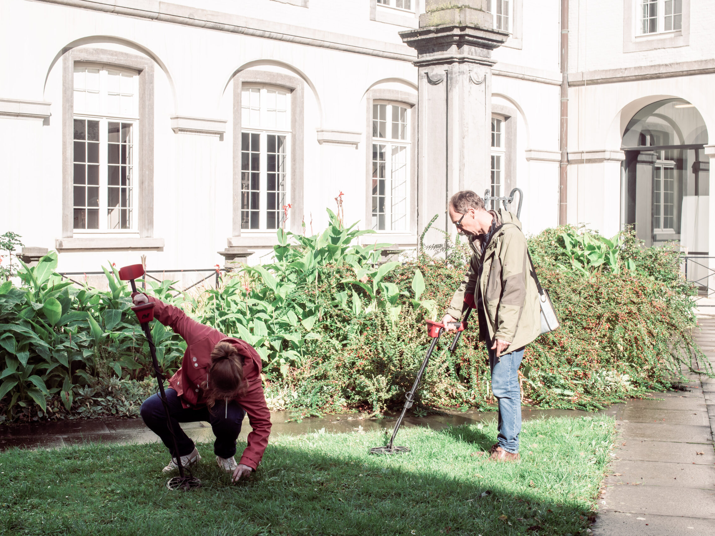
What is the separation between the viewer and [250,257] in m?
13.8

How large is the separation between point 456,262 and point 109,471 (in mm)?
4259

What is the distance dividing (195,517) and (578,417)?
334cm

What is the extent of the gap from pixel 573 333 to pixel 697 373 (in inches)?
55.4

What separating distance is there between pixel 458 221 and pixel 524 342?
0.81 m

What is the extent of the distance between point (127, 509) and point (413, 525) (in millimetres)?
1378

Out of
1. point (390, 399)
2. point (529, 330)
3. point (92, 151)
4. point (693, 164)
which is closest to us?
point (529, 330)

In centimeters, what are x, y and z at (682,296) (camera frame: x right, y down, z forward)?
(411, 36, 1056)

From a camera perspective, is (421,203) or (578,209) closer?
(421,203)

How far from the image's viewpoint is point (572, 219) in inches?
778

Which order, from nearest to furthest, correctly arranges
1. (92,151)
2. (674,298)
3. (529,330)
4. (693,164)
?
(529,330) < (674,298) < (92,151) < (693,164)

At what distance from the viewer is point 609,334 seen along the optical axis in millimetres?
7183

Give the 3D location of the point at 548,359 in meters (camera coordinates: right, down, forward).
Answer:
(1.57, 0.75, 6.85)

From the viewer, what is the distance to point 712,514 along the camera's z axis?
4163 millimetres

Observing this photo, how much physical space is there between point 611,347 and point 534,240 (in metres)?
3.51

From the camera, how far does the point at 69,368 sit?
255 inches

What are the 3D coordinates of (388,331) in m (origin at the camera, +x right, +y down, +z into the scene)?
(0.25, 0.52, 6.76)

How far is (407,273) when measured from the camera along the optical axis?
7375mm

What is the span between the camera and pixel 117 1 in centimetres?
1231

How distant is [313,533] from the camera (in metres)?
3.81

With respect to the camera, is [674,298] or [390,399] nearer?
[390,399]

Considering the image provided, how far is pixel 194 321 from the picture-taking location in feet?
14.5

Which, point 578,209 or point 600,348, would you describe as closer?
point 600,348
